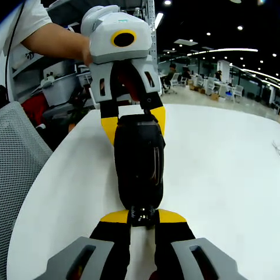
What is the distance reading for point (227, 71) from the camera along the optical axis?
11.336 ft

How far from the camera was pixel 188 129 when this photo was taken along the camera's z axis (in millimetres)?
275

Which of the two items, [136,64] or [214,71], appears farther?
[214,71]

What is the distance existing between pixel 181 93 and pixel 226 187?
3852mm

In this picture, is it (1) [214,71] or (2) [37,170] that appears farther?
(1) [214,71]

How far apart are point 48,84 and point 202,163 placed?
1.247 meters

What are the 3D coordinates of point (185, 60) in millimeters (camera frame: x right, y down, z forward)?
(1858, -3368, 4185)

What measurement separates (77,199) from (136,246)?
92mm

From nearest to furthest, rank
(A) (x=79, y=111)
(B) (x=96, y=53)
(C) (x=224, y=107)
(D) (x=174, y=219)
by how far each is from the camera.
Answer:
(D) (x=174, y=219), (B) (x=96, y=53), (A) (x=79, y=111), (C) (x=224, y=107)

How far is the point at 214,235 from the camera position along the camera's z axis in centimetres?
8.4

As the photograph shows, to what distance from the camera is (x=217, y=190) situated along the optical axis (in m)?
0.133

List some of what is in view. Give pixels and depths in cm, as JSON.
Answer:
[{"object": "case", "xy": [139, 163], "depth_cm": 9.9}, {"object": "small blade hook", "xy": [142, 213], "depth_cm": 10.2}]

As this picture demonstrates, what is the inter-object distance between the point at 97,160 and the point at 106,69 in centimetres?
14.4

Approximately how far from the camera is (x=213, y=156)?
0.193 m

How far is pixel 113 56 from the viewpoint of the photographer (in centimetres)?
12.5

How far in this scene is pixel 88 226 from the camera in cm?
10.1

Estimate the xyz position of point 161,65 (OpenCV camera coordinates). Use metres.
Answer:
(0.868, -3.091, 4.349)

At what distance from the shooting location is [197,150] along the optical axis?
208 millimetres
